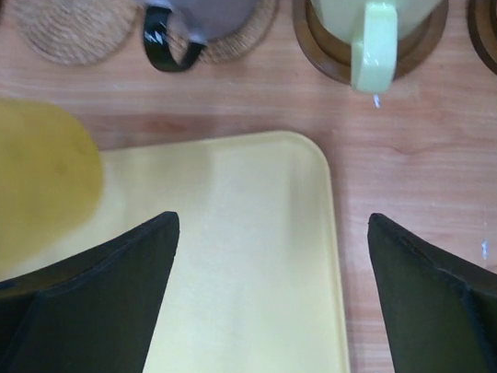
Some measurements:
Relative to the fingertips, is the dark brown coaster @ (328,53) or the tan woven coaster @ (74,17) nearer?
The nearer one: the dark brown coaster.
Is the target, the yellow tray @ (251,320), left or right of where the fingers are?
Hmm, left.
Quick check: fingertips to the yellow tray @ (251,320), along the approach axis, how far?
Looks like 1.2 cm.
